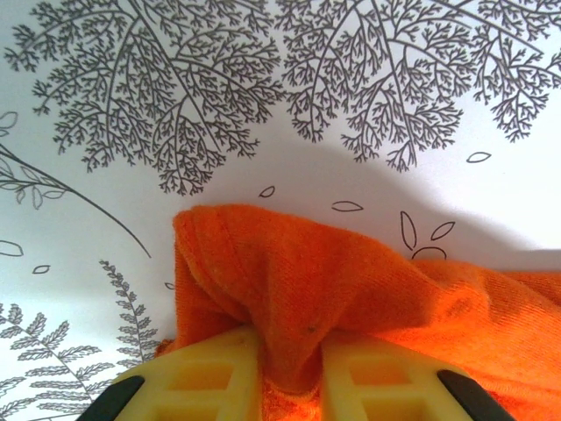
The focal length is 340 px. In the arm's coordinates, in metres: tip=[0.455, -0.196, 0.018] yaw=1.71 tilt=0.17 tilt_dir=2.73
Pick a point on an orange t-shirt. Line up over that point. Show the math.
Orange t-shirt: at (351, 290)
Spot straight below the gripper: (290, 336)
Offset right in the picture ≈ 0.013 m
Offset up in the picture ≈ 0.020 m
Picture right, in the arm's axes = (cos(yaw), sin(yaw)) = (cos(1.71), sin(1.71)) = (-0.139, 0.990)
Picture up, in the arm's axes = (-sin(yaw), cos(yaw)) = (-0.990, -0.139)
Move = offset right * picture right + offset up * picture up = 0.013 * (-0.139, 0.990) + 0.020 * (-0.990, -0.139) = (-0.022, 0.010) m
New position = tip + move = (0.455, -0.196) + (-0.022, 0.010) = (0.433, -0.186) m
Distance to move = sqrt((-0.022)^2 + 0.010^2) = 0.024 m
Already lined up (within 0.02 m)? 0.024 >= 0.02, so no
